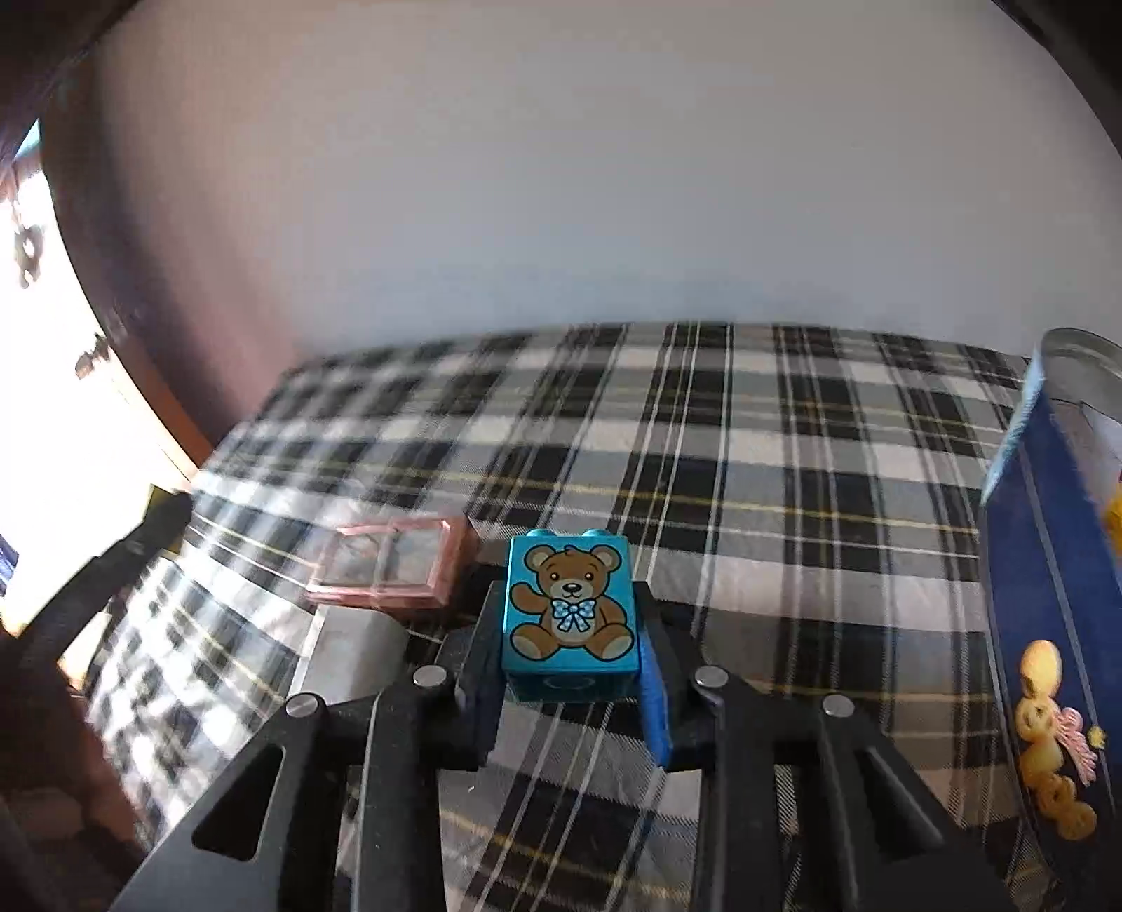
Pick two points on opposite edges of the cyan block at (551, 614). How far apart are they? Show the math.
True size ≈ 3.3 cm
Opposite edges: (504, 614), (636, 616)
Apparent size = √((636 − 504)² + (616 − 614)²) = 132 px
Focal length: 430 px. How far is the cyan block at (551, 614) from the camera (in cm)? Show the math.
Distance = focal length × true size ÷ apparent size = 430 × 3.3 ÷ 132 = 10.8 cm
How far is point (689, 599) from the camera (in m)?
0.139
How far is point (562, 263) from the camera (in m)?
0.266
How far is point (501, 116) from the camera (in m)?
0.194
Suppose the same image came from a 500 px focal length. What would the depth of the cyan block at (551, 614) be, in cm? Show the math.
Distance = focal length × true size ÷ apparent size = 500 × 3.3 ÷ 132 = 12.5 cm
